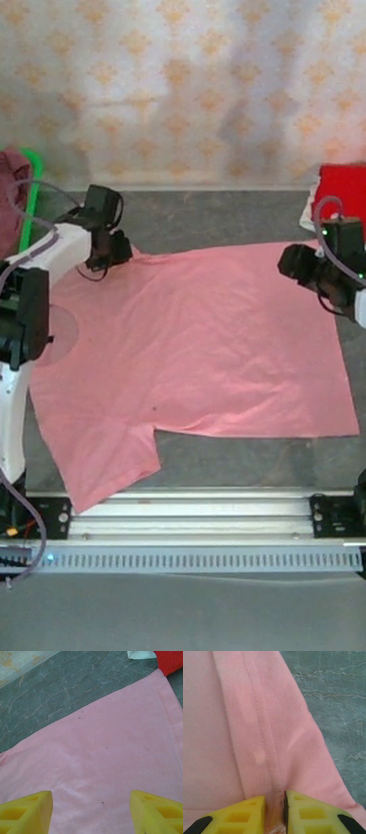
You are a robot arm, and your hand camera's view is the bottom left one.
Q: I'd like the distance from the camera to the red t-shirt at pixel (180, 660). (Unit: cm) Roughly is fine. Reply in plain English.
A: The distance from the camera to the red t-shirt at pixel (180, 660) is 18cm.
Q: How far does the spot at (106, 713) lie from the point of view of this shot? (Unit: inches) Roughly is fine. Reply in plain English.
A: The z-distance from the camera to the spot at (106, 713) is 9in.
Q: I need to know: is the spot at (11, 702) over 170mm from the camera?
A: Yes.
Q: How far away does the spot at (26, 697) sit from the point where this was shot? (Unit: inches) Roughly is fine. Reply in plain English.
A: Along the camera's viewing axis, the spot at (26, 697) is 14in out.
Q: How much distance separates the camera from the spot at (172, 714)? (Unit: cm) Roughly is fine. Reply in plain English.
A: The spot at (172, 714) is at a depth of 20cm.
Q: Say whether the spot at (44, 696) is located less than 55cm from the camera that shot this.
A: Yes.
